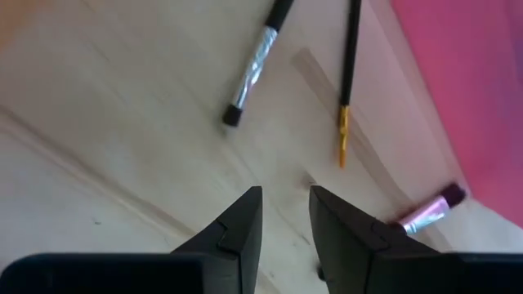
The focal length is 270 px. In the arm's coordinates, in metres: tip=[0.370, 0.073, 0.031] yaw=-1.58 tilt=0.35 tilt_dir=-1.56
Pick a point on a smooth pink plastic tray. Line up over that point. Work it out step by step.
Smooth pink plastic tray: at (466, 90)
Going straight down, the gripper lands at: (254, 157)
Gap right in the picture ≈ 0.120 m
Gap up in the picture ≈ 0.036 m
Picture right, in the arm's axes = (cos(yaw), sin(yaw)) = (cos(-1.58), sin(-1.58)) = (-0.009, -1.000)
Picture up, in the arm's axes = (-sin(yaw), cos(yaw)) = (1.000, -0.009)
Move = gap right × picture right + gap up × picture up = 0.120 × (-0.009, -1.000) + 0.036 × (1.000, -0.009) = (0.035, -0.120) m
Target = tip + move = (0.370, 0.073) + (0.035, -0.120) = (0.405, -0.047) m
Distance to move = √(0.035² + (-0.120)²) = 0.125 m
Lined up before moving (within 0.02 m)? 0.125 ≥ 0.02, so no
